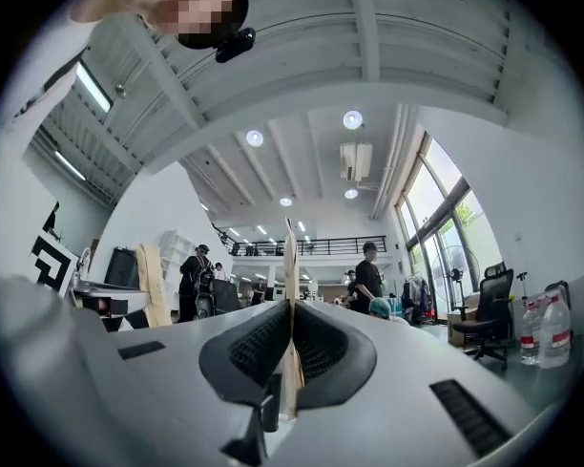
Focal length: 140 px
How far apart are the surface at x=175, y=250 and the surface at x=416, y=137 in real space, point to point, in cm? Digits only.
645.1
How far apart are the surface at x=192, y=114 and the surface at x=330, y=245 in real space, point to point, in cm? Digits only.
575.2
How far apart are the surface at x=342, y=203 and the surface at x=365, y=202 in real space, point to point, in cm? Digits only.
105.8
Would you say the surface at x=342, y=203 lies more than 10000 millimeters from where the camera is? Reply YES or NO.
NO
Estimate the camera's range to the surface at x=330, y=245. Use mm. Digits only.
5855
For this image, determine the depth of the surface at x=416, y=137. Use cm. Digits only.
249.0
